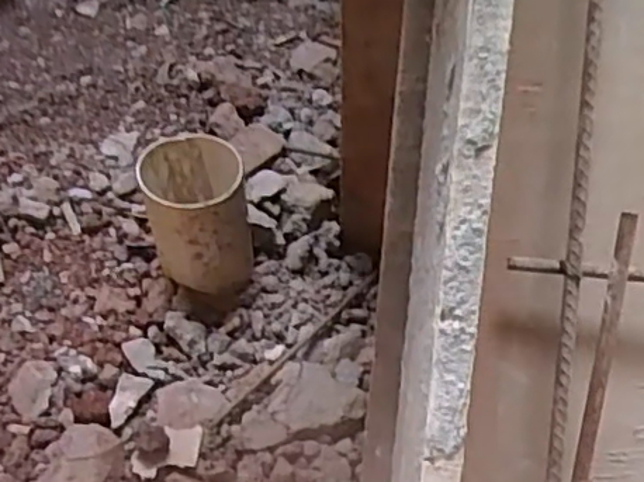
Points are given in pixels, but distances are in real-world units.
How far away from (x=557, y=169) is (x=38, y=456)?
471mm

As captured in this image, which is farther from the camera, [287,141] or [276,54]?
[276,54]

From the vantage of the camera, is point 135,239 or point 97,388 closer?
point 97,388

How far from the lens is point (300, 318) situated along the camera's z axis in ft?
2.477

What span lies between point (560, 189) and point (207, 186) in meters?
0.368

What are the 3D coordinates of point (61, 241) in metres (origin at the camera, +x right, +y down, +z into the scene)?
(-0.254, 0.001, 0.779)

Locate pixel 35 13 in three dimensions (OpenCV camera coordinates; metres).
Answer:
(-0.339, -0.267, 0.971)

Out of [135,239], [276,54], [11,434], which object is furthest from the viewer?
[276,54]

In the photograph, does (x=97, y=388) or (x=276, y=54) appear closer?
(x=97, y=388)

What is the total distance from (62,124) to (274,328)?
326mm

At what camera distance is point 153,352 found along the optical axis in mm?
714

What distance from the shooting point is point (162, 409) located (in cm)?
68.9

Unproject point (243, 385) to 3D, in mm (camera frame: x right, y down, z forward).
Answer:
(-70, 130, 714)

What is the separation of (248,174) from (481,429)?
0.409m

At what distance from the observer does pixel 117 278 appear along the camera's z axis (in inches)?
29.81

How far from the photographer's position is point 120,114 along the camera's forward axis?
0.864m

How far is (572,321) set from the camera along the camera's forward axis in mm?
455

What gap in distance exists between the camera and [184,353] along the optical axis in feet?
2.353

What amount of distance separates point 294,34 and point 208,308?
0.396 metres

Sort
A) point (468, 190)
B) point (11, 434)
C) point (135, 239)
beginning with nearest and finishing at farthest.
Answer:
point (468, 190)
point (11, 434)
point (135, 239)

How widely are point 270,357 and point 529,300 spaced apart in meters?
0.313

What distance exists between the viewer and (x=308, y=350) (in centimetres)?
73.6

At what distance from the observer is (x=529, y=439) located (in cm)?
48.1
